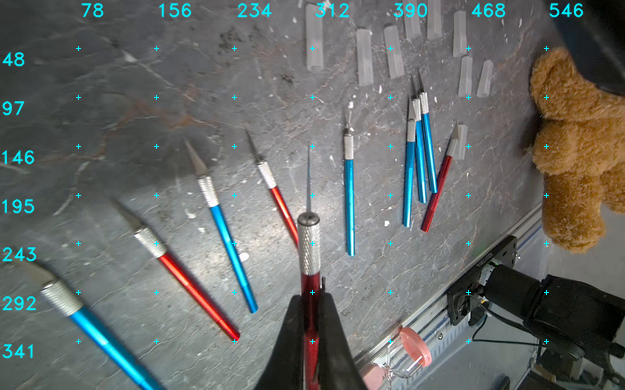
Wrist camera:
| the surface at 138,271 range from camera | 14.3 centimeters |
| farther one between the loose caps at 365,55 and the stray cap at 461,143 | the stray cap |
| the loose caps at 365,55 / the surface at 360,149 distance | 7.4 centimeters |
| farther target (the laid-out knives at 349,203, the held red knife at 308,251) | the laid-out knives |
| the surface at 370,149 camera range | 21.4 centimeters |
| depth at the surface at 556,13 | 33.8 centimeters |
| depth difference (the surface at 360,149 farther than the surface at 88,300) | 7.5 centimeters |
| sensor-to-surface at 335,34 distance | 17.6 centimeters |
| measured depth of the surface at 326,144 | 19.1 centimeters |
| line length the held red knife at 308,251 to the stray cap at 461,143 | 28.0 centimeters |
